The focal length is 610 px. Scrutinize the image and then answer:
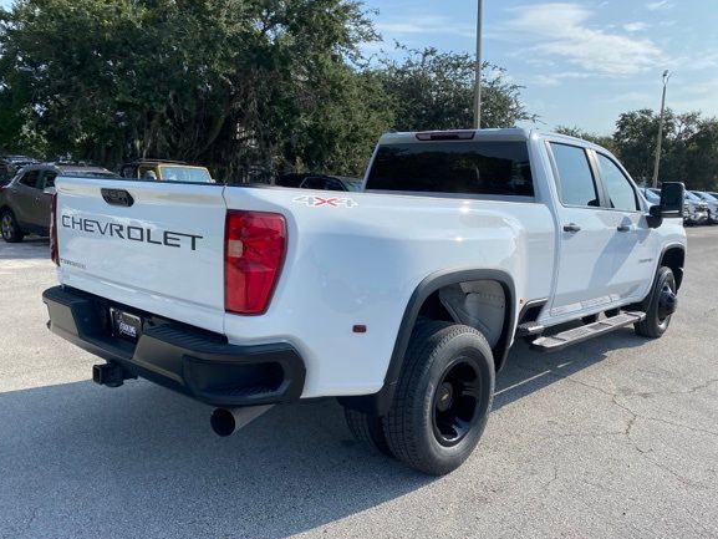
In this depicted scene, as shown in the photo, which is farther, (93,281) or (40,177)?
(40,177)

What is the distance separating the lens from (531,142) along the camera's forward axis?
448cm

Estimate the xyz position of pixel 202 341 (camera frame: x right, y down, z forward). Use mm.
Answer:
(-707, 326, 2745)

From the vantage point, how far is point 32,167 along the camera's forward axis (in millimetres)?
12800

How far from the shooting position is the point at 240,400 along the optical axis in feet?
8.67

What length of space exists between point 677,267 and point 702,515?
4503mm

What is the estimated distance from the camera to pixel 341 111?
859 inches

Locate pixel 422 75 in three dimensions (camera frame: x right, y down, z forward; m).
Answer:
(3.10, -9.46, 29.64)

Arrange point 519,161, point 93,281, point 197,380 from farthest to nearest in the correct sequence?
point 519,161, point 93,281, point 197,380

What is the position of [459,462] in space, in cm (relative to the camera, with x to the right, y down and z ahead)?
(59, 112, 351)

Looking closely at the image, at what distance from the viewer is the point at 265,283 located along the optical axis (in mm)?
2614

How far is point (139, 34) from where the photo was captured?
1723 cm

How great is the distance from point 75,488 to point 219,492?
753 mm

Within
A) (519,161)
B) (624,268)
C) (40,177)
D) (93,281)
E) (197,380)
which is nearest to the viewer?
(197,380)

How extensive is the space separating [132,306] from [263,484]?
1.20m

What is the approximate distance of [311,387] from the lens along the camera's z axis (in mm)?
2821

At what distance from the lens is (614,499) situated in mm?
3258

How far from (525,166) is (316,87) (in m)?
17.7

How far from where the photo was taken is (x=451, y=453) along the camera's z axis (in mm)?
3438

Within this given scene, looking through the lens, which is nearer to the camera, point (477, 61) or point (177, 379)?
point (177, 379)

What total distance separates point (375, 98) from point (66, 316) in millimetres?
21692

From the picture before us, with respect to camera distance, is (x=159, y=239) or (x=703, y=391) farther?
(x=703, y=391)

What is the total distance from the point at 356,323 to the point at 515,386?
8.53ft
